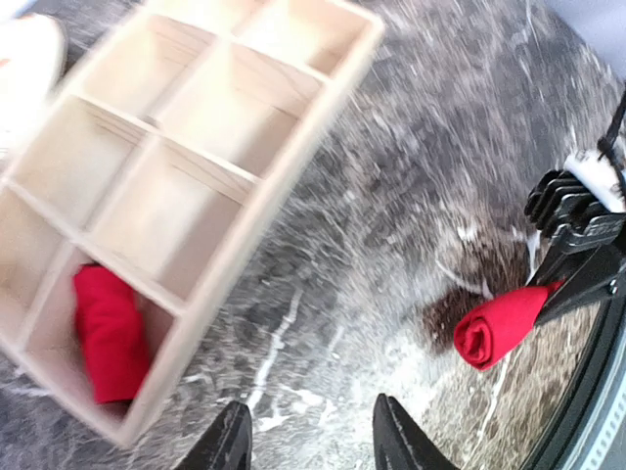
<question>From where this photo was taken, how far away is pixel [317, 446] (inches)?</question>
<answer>The distance between the lens and pixel [317, 446] is 7.3 in.</answer>
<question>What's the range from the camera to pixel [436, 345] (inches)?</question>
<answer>Pixel [436, 345] lies at roughly 8.2 in from the camera.</answer>
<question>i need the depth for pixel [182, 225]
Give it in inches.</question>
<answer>The range from the camera to pixel [182, 225] is 8.1 in.</answer>
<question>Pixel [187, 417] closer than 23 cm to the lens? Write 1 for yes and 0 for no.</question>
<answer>1</answer>
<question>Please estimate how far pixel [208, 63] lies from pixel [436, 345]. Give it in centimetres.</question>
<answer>In the real scene, pixel [208, 63] and pixel [436, 345] are separated by 23.8 cm, point to point.</answer>
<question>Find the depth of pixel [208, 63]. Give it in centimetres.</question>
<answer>The z-distance from the camera to pixel [208, 63] is 18.7 cm.</answer>
